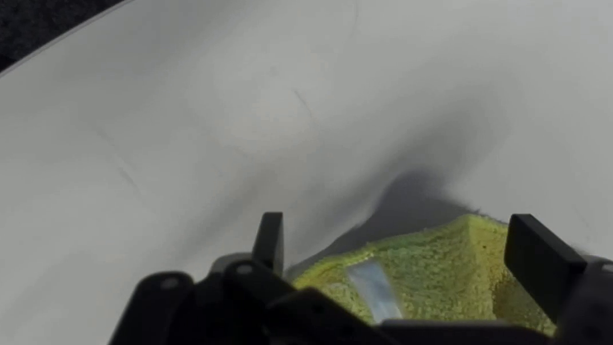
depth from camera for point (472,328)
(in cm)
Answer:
9.4
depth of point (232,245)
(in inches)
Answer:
8.1
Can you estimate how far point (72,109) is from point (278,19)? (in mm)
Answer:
104
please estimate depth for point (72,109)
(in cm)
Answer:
19.7
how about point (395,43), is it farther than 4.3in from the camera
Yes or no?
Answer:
Yes.
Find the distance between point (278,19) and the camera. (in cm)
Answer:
19.7
